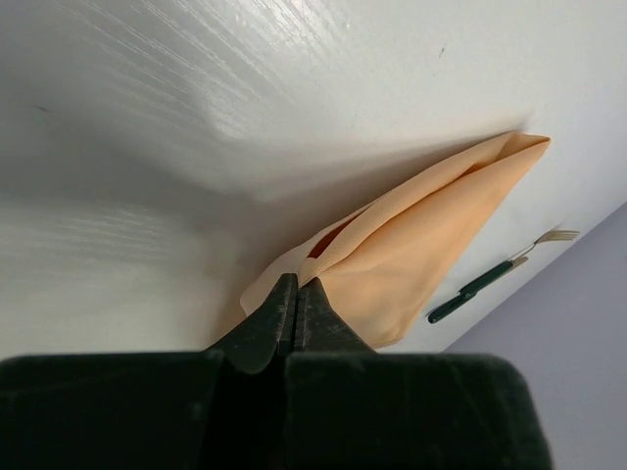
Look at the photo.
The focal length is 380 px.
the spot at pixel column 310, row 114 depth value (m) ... 0.133
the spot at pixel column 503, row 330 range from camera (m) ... 0.786
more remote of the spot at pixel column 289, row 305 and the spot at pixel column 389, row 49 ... spot at pixel column 389, row 49
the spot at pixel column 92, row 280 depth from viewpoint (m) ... 0.136
